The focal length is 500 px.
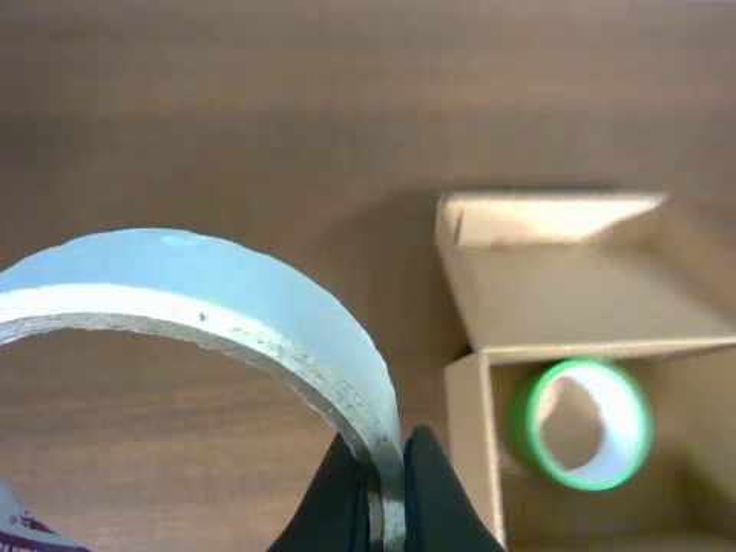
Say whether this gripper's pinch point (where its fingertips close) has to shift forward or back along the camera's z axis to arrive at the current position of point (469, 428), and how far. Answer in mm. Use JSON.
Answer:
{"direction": "forward", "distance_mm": 223}

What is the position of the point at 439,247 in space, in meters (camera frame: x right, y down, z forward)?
(0.061, -0.024, 0.421)

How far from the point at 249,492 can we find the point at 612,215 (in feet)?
1.199

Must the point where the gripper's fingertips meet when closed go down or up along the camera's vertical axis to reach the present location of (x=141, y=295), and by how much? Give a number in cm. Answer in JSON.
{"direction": "up", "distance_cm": 3.1}

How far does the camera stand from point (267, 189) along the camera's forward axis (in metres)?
0.438

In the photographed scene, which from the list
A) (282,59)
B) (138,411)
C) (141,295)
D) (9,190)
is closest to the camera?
(141,295)

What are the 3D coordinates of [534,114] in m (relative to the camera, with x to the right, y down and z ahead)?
(0.162, -0.157, 0.475)

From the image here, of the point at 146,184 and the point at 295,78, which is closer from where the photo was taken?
the point at 146,184

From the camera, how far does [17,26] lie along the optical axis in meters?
0.470

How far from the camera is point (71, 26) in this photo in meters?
0.473

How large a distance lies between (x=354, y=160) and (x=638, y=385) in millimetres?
312

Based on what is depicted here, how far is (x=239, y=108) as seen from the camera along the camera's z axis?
459 mm

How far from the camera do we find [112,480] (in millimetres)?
368

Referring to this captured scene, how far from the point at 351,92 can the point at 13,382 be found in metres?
0.366

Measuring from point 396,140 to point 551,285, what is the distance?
0.193 metres

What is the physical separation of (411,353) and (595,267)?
0.170 meters

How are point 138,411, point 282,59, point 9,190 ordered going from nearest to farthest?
point 138,411 → point 9,190 → point 282,59

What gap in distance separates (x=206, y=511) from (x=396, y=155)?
32.7cm

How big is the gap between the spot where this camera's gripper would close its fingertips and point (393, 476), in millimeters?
17

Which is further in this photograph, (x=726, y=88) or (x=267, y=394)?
(x=726, y=88)

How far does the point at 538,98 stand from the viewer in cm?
48.0

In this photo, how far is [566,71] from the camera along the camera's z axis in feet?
1.611

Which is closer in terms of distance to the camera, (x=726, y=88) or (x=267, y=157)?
(x=267, y=157)

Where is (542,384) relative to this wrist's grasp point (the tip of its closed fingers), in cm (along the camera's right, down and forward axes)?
(12.3, 4.5, 26.2)

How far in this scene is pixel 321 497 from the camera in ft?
0.217

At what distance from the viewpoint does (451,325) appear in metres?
0.412

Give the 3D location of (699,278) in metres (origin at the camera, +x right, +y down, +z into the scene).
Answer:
(0.257, 0.002, 0.369)
